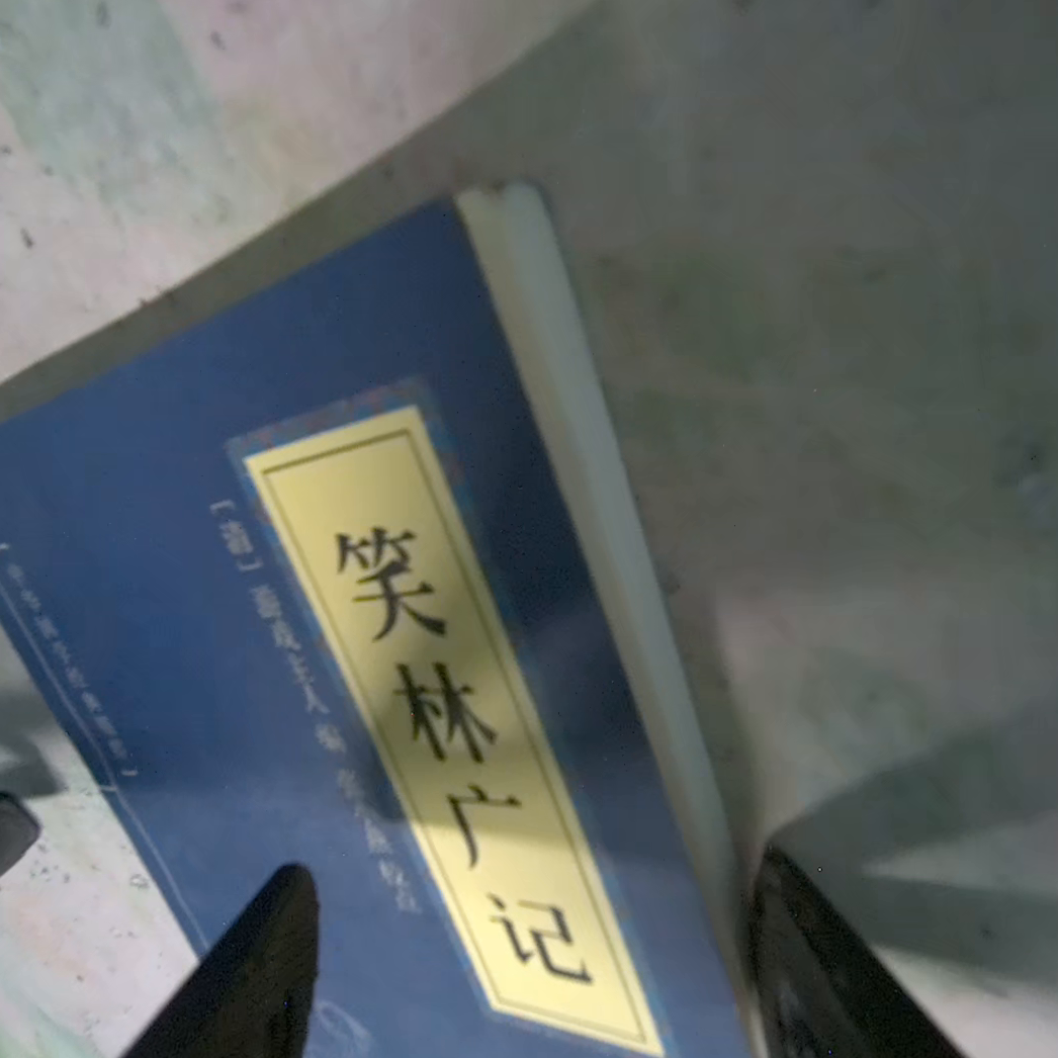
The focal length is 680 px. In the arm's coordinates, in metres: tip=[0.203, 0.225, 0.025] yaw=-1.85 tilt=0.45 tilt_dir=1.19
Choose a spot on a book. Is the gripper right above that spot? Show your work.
Book: at (299, 542)
Spot straight below the gripper: (515, 895)
Offset right in the image ≈ -0.029 m
Offset up in the image ≈ 0.045 m
Image right, in the arm's axes = (cos(yaw), sin(yaw)) = (cos(-1.85), sin(-1.85)) = (-0.276, -0.961)
Image up, in the arm's axes = (-sin(yaw), cos(yaw)) = (0.961, -0.276)
Move = offset right × image right + offset up × image up = -0.029 × (-0.276, -0.961) + 0.045 × (0.961, -0.276) = (0.051, 0.015) m
Goal = tip + move = (0.203, 0.225) + (0.051, 0.015) = (0.254, 0.240) m
Distance to move = √(0.051² + 0.015²) = 0.053 m
Lined up (within 0.02 m)? 0.053 ≥ 0.02, so no
